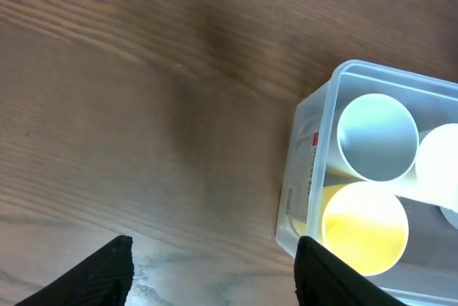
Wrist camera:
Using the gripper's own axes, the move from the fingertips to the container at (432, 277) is 26.5 cm right, 20.1 cm down and 15.5 cm forward.
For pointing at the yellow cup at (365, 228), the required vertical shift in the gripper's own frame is down.
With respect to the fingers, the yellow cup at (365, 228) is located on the right.
